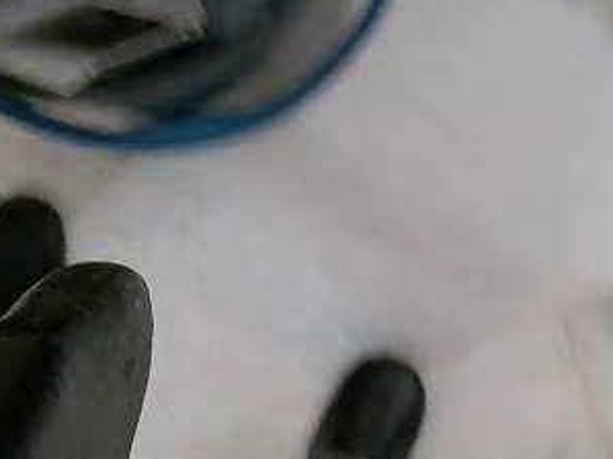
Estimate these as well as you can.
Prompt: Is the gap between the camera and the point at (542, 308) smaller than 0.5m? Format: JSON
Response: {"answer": false}

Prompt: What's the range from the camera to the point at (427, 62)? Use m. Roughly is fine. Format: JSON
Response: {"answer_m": 0.64}

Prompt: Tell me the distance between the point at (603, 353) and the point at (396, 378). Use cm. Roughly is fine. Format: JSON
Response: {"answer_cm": 16}

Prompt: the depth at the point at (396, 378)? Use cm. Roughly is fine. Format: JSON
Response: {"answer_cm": 62}

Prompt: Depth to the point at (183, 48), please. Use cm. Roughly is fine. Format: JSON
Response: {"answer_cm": 41}

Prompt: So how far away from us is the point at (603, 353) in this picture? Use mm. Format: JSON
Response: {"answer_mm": 628}

